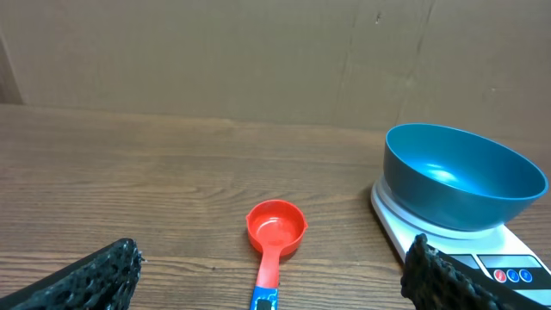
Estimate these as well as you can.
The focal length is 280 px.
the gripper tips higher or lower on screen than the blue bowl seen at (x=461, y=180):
Lower.
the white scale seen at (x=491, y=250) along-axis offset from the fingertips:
6.3 inches.
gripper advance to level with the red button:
5.3 inches.
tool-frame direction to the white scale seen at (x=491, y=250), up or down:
Down.
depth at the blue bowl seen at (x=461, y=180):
15.2 inches.
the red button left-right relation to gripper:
Right.
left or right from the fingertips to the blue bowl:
Right.
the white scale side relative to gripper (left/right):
Right.
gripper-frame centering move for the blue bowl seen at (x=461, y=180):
Right by 10.2 inches, down by 5.1 inches.
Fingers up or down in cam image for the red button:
Down.
